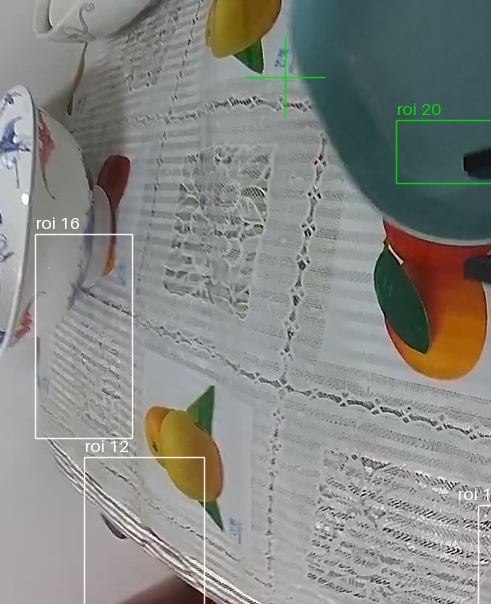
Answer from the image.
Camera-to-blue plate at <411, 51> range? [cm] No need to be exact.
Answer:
About 13cm
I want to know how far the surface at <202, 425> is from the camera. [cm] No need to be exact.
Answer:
About 24cm
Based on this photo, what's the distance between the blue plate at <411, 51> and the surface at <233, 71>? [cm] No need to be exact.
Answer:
About 11cm
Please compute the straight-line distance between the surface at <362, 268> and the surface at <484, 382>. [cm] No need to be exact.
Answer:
About 6cm
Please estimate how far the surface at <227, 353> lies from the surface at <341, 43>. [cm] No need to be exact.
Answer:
About 15cm
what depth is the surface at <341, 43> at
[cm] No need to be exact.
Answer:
About 14cm
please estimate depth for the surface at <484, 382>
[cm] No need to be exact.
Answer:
About 14cm
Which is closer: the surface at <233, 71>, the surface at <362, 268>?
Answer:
The surface at <362, 268>
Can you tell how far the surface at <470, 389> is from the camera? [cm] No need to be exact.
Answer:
About 14cm
